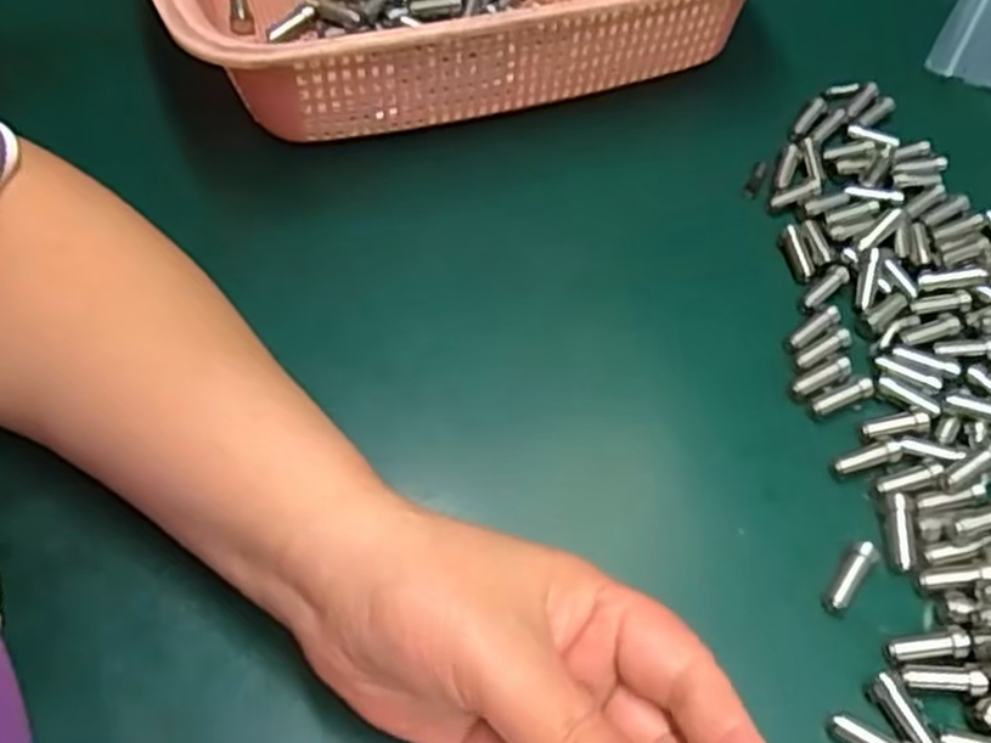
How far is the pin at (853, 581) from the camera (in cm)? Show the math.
Endpoints: (870, 541), (829, 611)
Actual size: about 2.9 cm
Size in pixels = sqrt((870 - 829)^2 + (611 - 541)^2) = 81 px
Focal length: about 890 px
Depth = focal length * actual size / size in pixels = 890 * 2.9 / 81 = 31.9 cm
